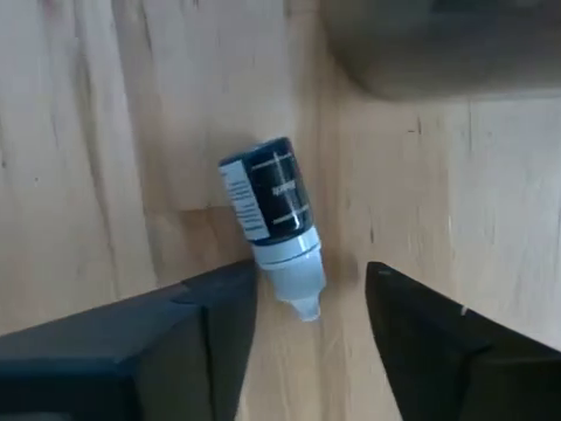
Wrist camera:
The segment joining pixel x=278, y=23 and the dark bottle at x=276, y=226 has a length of 5 centimeters.
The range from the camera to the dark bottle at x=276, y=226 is 9 centimeters.
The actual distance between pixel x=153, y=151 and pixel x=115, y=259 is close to 3 centimeters.
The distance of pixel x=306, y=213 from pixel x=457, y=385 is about 5 centimeters.
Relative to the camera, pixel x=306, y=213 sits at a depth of 10 centimeters.
